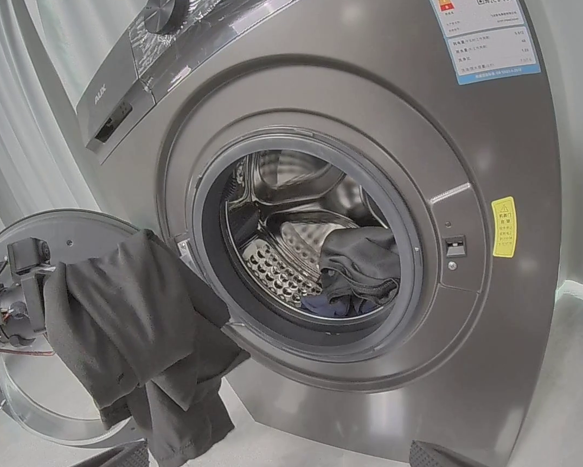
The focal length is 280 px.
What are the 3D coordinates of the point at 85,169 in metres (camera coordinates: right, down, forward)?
(-0.977, -0.357, 1.183)

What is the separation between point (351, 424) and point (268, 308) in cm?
27.1

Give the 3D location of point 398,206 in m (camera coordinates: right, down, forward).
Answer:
(0.100, -0.028, 0.262)

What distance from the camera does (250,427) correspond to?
0.640 meters

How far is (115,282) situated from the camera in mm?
195

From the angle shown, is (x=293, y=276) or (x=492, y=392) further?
(x=293, y=276)

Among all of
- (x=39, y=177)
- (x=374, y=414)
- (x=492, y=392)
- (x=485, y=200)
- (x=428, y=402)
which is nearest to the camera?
(x=485, y=200)

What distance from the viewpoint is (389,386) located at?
35.3 centimetres

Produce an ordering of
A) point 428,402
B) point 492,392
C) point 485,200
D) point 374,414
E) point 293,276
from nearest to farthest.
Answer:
point 485,200 < point 492,392 < point 428,402 < point 374,414 < point 293,276

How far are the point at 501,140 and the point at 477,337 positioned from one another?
20.0cm

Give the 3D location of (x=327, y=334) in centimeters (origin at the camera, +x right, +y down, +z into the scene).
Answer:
(6.0, 15.9, 43.1)

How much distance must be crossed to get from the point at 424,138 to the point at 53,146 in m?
1.679

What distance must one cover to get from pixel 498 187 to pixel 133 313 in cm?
30.7

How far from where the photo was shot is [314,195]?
0.618 meters

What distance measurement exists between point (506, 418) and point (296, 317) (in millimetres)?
366

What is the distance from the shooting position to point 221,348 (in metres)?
0.242

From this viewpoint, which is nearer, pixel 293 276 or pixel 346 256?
pixel 346 256

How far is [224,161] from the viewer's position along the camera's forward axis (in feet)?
1.079

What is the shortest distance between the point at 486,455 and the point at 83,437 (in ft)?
2.322

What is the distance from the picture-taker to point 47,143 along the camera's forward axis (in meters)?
1.190

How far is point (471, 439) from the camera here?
12.30 inches

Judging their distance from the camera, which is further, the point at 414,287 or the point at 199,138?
the point at 199,138

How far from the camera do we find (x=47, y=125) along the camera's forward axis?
1141 mm
